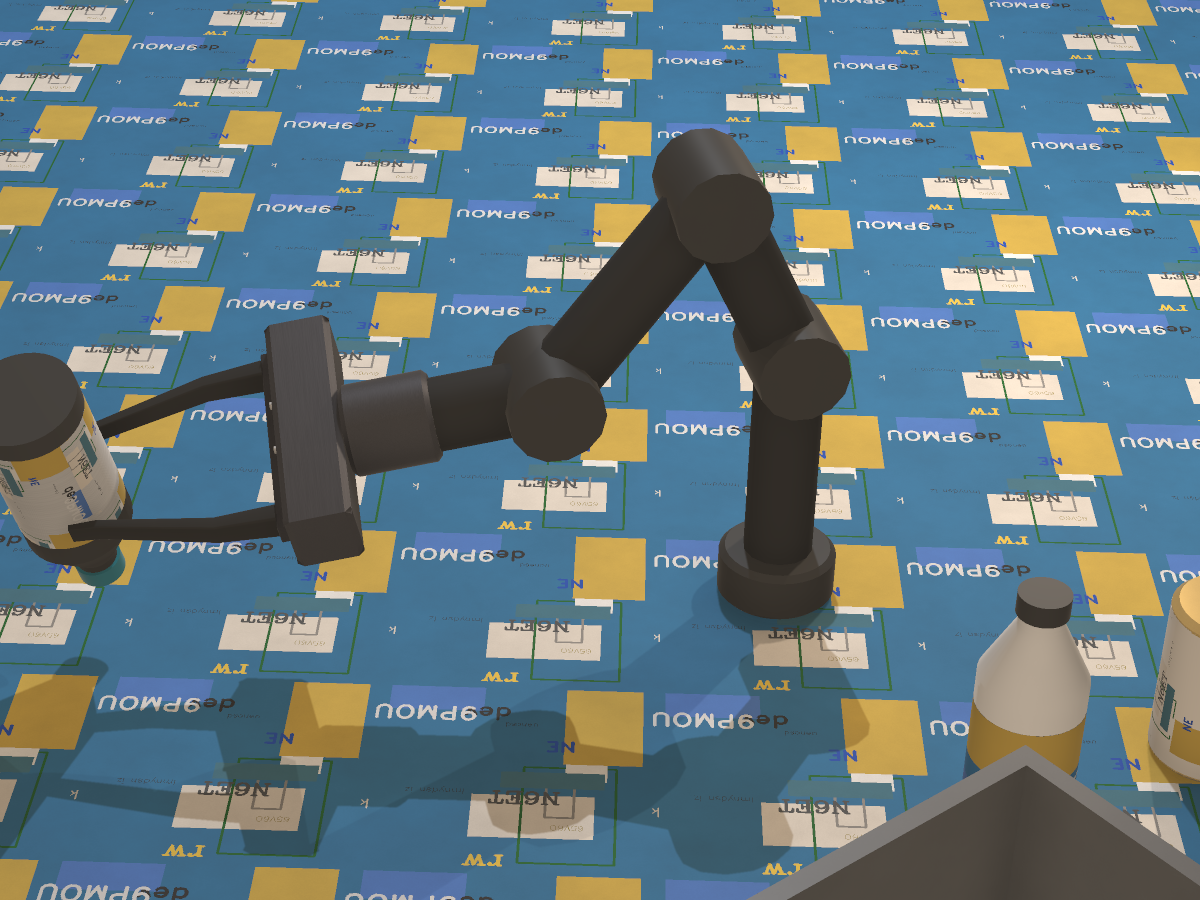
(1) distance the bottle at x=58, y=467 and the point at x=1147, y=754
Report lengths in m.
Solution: About 0.68 metres
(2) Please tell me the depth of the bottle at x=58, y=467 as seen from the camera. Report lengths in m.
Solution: About 1.40 metres
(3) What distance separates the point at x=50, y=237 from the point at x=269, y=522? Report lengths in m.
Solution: About 0.70 metres
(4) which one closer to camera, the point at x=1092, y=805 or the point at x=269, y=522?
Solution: The point at x=1092, y=805
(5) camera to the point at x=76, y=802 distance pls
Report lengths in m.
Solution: About 1.43 metres
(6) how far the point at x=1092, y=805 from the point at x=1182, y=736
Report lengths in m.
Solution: About 0.29 metres
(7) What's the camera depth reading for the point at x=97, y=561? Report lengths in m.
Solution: About 1.49 metres
